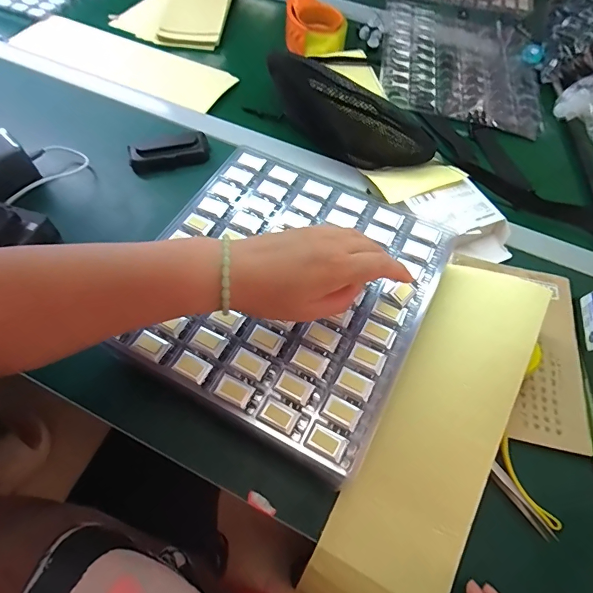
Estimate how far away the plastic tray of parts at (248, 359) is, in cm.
39.4
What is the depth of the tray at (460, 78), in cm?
67.5
